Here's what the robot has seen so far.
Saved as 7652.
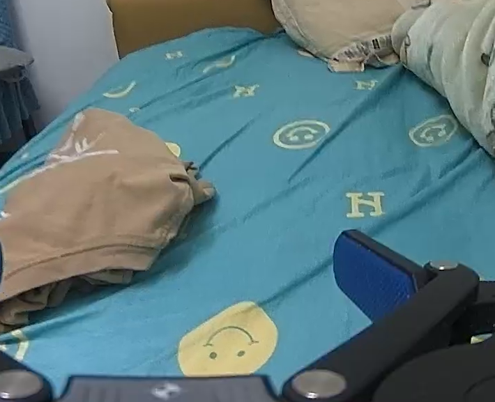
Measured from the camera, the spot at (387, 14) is nine hundred thirteen millimetres away.
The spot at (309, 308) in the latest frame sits four hundred four millimetres from the camera.
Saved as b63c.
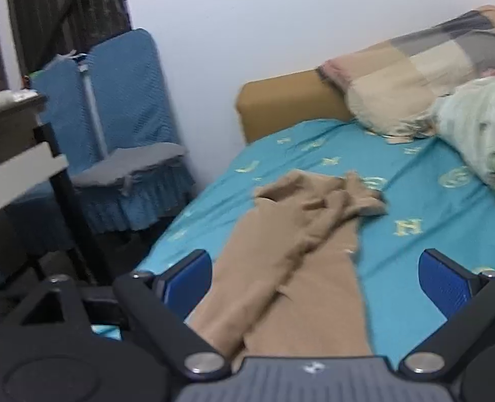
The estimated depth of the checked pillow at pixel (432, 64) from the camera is nine hundred fifty-seven millimetres.
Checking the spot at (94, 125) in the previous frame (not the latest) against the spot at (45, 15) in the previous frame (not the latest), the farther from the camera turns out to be the spot at (45, 15) in the previous frame (not the latest).
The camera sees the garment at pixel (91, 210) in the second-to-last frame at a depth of four hundred twenty-eight millimetres.
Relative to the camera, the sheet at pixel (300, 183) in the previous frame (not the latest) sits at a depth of five hundred sixty-nine millimetres.
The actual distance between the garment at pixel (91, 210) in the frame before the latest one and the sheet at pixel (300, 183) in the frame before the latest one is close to two hundred thirty-nine millimetres.
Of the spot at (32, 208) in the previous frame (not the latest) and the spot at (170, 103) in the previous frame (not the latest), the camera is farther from the spot at (170, 103) in the previous frame (not the latest).
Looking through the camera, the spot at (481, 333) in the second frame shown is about sixty-one millimetres away.
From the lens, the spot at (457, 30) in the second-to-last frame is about six hundred twenty millimetres away.
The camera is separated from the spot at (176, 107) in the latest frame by one thousand five hundred fifty-five millimetres.
